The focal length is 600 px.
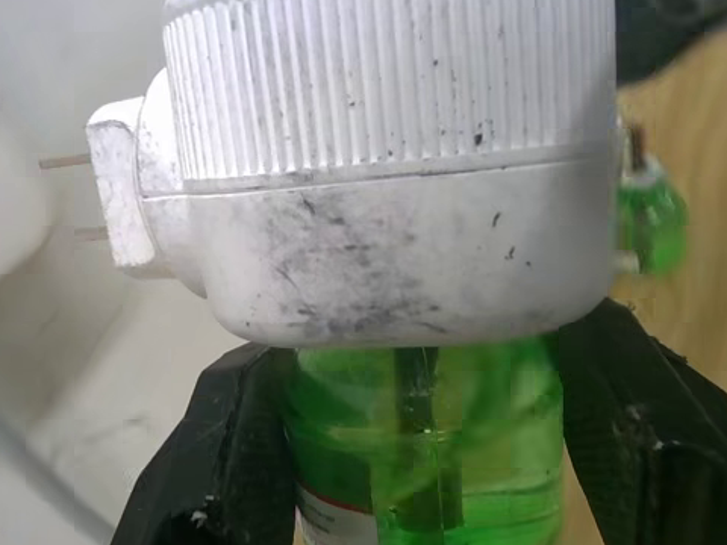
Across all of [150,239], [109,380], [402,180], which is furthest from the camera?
[109,380]

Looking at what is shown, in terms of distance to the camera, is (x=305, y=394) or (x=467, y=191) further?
(x=305, y=394)

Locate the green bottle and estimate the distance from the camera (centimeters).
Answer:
(424, 482), 7.8 centimeters

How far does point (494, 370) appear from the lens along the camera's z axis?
75mm

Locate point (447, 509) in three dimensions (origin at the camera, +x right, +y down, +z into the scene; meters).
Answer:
(0.012, 0.032, 0.079)

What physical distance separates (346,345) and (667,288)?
280 millimetres

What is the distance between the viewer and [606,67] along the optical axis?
0.06 metres

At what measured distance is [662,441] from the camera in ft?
0.20

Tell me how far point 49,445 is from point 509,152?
0.534 feet

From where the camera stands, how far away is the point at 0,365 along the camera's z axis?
0.15 metres

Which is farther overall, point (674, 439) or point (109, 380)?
point (109, 380)

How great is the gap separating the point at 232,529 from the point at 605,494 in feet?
0.15

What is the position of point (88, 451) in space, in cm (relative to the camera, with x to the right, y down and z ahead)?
(-8.3, 5.5, 17.8)

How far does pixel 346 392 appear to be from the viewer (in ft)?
0.25

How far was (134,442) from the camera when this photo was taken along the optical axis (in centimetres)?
19.1

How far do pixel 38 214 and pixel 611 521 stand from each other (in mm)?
139

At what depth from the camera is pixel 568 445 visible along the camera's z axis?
8.3 centimetres

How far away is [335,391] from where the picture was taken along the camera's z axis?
3.01 inches
